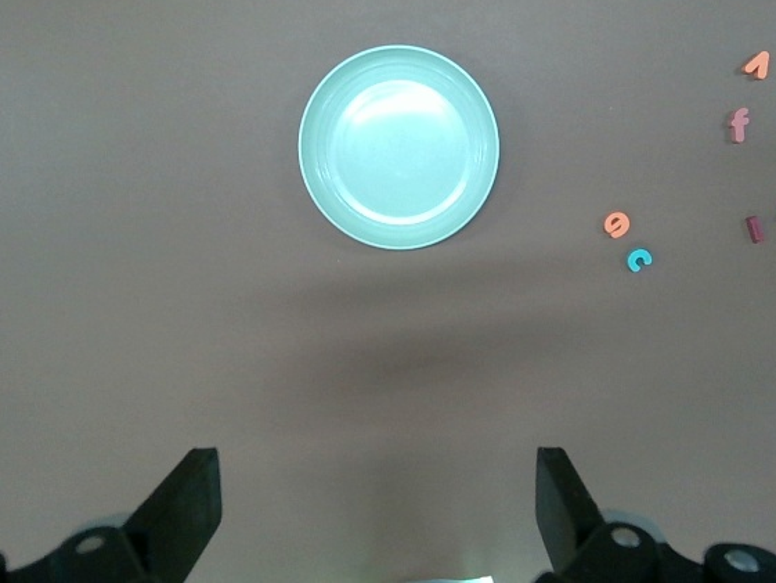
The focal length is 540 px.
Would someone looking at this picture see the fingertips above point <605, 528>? Yes.
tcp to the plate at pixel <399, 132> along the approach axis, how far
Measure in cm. Around 39.1 cm.
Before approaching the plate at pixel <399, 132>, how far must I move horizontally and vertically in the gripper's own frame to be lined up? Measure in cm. 0.5 cm to the left, then 15.4 cm up.
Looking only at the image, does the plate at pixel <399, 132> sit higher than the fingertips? Yes.
